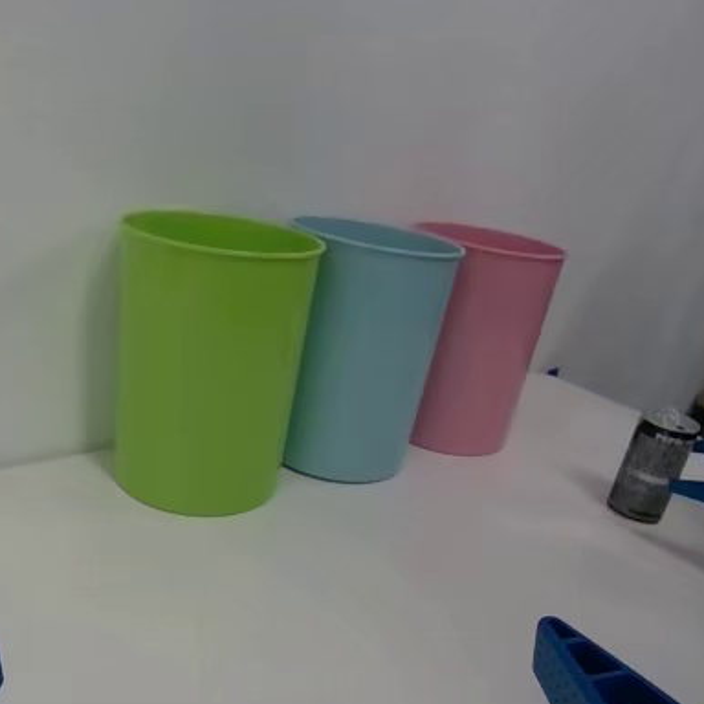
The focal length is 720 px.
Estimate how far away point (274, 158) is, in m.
0.626
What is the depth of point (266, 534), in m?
0.563
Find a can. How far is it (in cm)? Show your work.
Location: (648, 466)
Opposite edges: (628, 517), (676, 410)
Size in the image = √((676 - 628)² + (517 - 410)²) = 117 px
Physical size ≈ 10.8 cm
Distance from the camera = focal length × physical size / size in the image = 720 × 10.8 / 117 = 66.5 cm
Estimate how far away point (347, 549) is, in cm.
56.0
